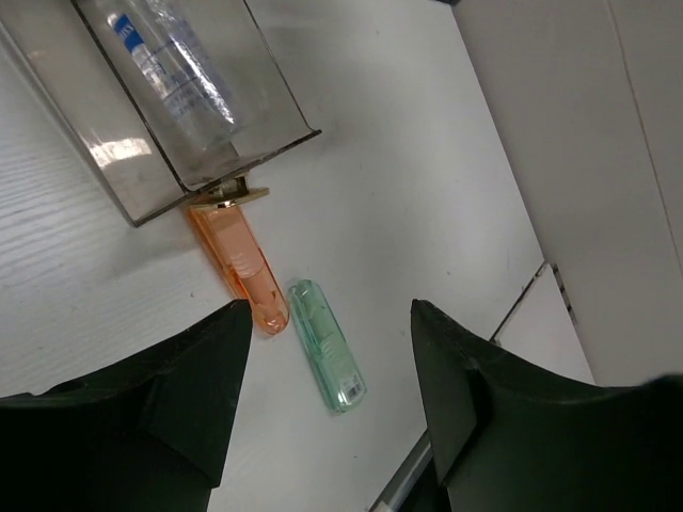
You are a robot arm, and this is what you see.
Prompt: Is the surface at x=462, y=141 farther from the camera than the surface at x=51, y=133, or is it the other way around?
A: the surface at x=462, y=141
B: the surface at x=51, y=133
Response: A

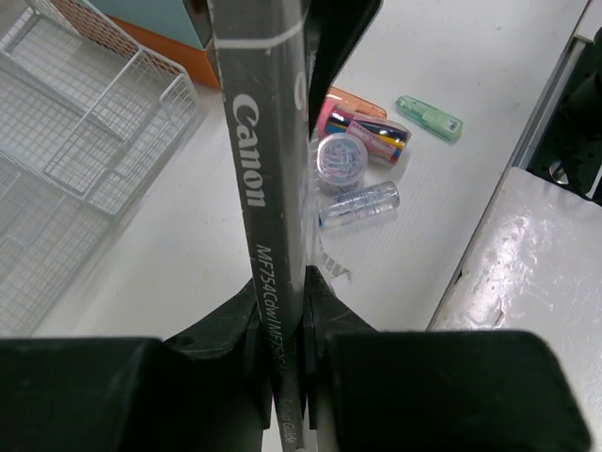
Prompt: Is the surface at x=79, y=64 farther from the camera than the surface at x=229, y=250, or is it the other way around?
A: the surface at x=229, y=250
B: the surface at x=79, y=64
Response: B

